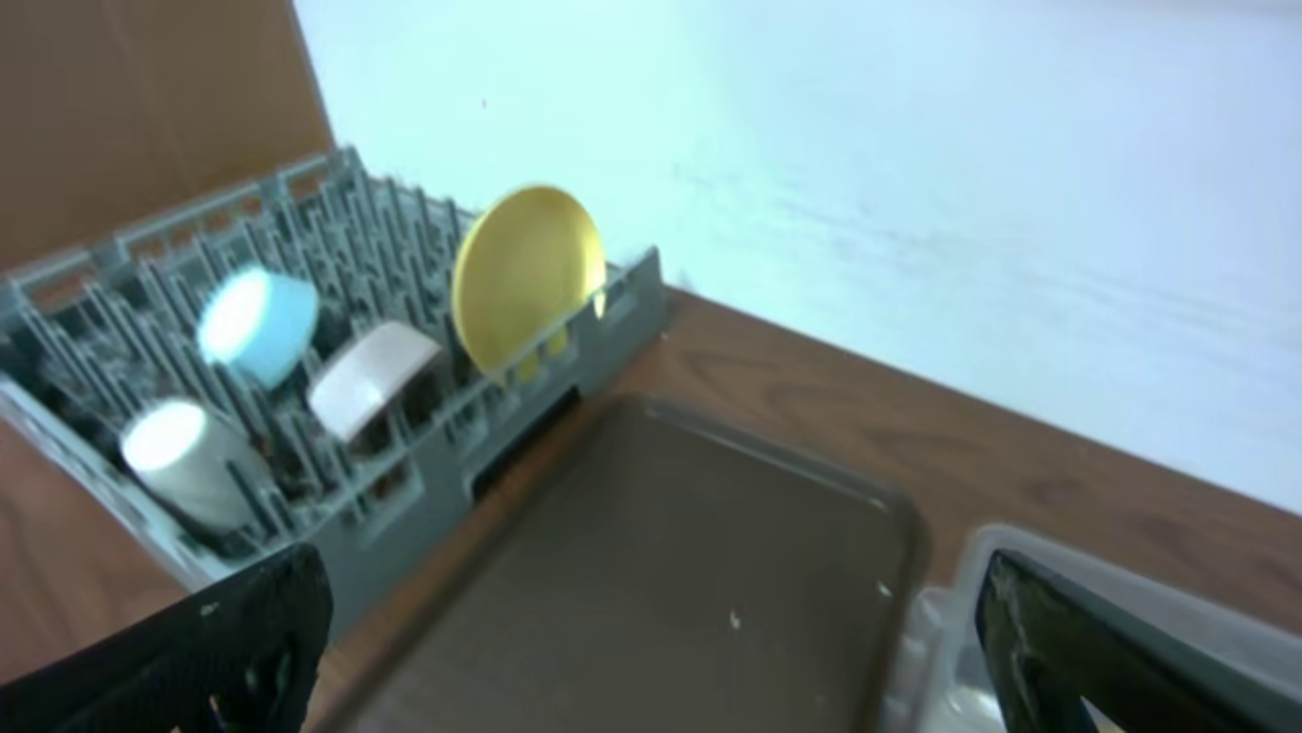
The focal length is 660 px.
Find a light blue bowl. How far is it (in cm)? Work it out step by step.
Position in the image: (259, 314)
Endpoints: (236, 370), (280, 275)
Span in the image = √((280 − 236)² + (370 − 275)²) = 105 px
Physical span ≈ 9.2 cm
Depth = focal length × physical span / span in the image = 660 × 9.2 / 105 = 57.8 cm
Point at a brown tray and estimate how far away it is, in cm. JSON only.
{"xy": [684, 597], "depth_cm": 48.2}
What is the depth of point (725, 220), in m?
0.703
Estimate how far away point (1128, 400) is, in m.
0.567
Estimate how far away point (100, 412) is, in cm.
61.7
